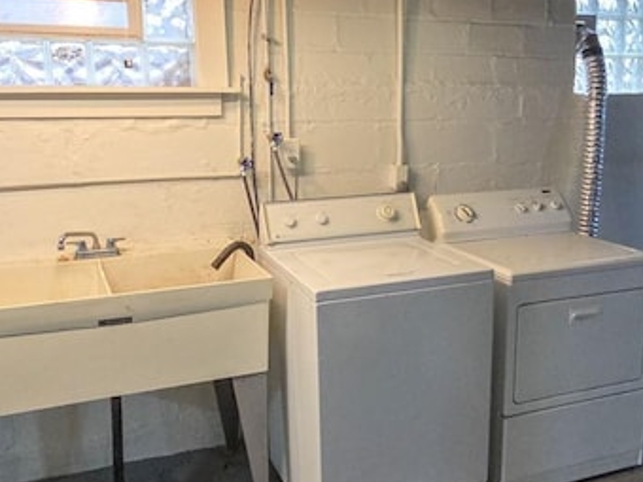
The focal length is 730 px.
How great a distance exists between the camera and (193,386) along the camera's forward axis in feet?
9.08

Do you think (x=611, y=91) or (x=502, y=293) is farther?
(x=611, y=91)

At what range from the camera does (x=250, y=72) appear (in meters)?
2.60

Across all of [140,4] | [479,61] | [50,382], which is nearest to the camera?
[50,382]

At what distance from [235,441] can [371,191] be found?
3.59ft

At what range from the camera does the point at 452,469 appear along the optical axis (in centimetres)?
229

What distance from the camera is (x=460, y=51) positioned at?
2883mm

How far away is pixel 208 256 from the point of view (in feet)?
8.67

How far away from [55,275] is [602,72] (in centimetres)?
228

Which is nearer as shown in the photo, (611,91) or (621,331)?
(621,331)

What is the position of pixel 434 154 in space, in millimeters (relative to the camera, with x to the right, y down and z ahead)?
(458, -353, 2923)

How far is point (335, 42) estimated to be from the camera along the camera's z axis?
2695 millimetres

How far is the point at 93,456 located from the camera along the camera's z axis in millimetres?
2694

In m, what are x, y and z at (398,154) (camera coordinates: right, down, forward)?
(0.30, -0.34, 2.85)

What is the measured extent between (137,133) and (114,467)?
44.9 inches

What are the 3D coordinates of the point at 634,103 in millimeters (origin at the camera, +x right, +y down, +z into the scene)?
(1486, -655, 3368)

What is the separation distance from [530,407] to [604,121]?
134 cm

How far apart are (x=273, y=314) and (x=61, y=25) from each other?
3.77ft

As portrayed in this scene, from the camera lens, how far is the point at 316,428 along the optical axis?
2.13 m

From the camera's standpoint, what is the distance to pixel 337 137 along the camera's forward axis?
2.77 meters

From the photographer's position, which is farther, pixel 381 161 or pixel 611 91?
pixel 611 91

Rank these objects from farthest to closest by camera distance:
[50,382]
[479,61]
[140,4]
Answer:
[479,61], [140,4], [50,382]

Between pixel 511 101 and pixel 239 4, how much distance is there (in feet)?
3.95
